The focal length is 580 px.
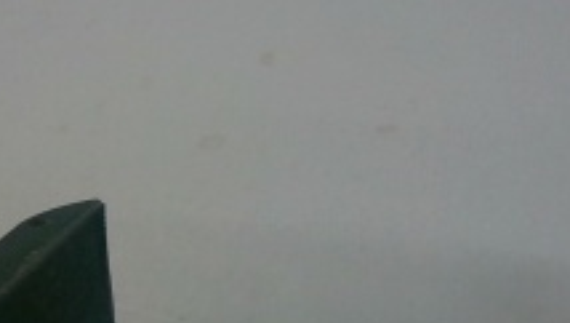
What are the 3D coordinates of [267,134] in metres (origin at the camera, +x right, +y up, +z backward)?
(-0.006, 0.009, -0.197)

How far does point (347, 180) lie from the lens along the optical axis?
0.178m

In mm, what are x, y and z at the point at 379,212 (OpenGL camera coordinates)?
(28, -15, -168)

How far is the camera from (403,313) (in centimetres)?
14.6

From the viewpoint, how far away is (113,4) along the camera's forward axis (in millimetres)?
271

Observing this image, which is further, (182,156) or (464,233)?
(182,156)

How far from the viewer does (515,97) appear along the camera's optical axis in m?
0.187

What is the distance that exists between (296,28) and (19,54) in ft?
0.405

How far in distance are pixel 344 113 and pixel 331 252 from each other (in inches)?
2.15

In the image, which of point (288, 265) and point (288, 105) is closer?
point (288, 265)

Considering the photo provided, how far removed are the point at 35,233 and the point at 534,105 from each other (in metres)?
0.155

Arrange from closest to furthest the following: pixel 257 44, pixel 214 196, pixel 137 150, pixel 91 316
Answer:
1. pixel 91 316
2. pixel 214 196
3. pixel 137 150
4. pixel 257 44

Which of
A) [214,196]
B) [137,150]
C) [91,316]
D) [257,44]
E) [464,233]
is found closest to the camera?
[91,316]

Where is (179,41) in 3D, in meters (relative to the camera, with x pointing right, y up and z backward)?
(-0.043, 0.049, -0.242)

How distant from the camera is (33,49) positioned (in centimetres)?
26.0

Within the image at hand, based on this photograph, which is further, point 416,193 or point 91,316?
point 416,193

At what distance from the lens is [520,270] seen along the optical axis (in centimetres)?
14.7

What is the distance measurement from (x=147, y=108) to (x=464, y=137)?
0.114 m

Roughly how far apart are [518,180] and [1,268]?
139mm

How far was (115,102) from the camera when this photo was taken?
0.224m

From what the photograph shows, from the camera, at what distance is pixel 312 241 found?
0.546 ft

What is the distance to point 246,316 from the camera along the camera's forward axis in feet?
0.509
